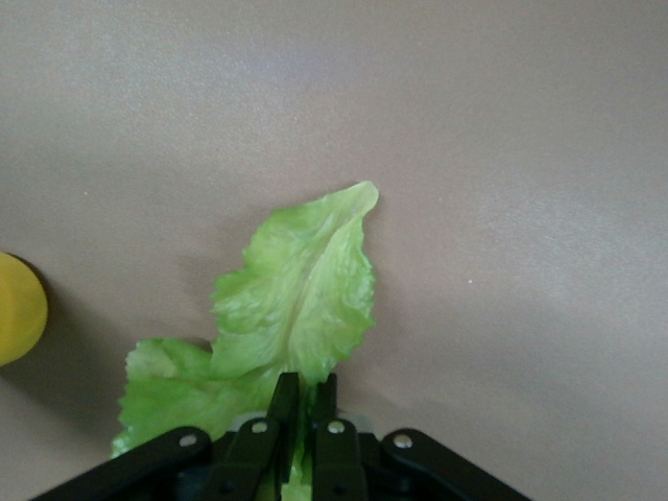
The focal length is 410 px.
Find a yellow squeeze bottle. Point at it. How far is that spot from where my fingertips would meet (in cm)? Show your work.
Where the fingertips would meet: at (309, 399), depth ≈ 16.4 cm
Yellow squeeze bottle: at (20, 307), depth ≈ 14.7 cm
Ahead = object depth - fingertip depth = 14.7 - 16.4 = -1.7 cm
Right of the fingertips ≈ -10.5 cm
Down from the fingertips ≈ -3.9 cm
Distance = sqrt(ahead^2 + right^2 + down^2) = sqrt((-1.7)^2 + (-10.5)^2 + (-3.9)^2) = 11.3 cm
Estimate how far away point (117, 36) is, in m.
0.155
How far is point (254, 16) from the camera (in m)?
0.155
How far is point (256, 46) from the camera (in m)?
0.156
